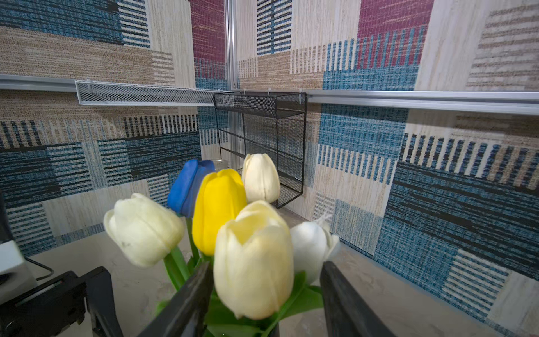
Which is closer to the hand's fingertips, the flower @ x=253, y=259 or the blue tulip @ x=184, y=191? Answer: The flower.
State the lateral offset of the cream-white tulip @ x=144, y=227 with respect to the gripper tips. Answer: 6.7 cm left.
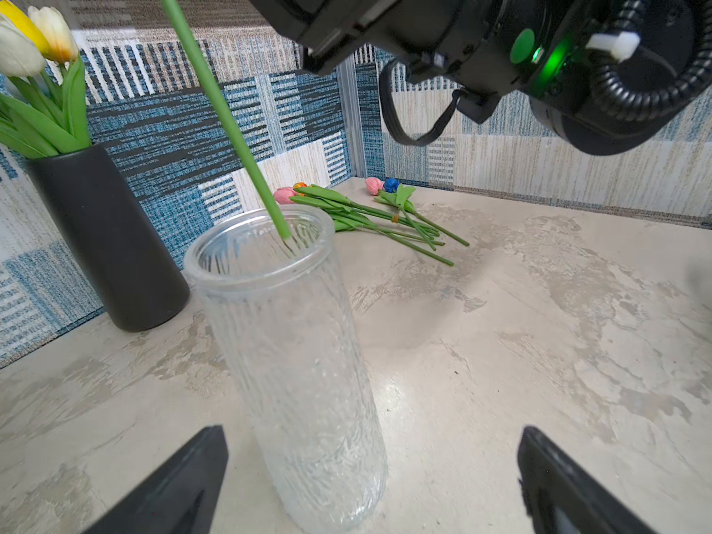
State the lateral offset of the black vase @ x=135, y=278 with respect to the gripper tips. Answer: 28.6 cm left.
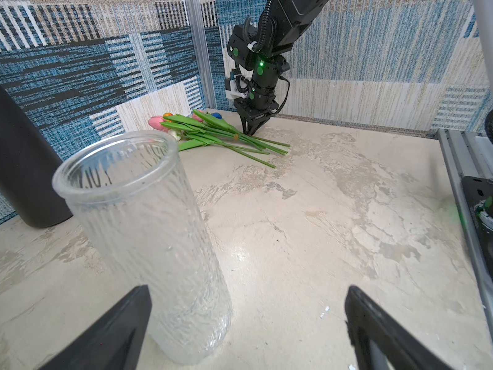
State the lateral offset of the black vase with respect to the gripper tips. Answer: 34.5 cm left.
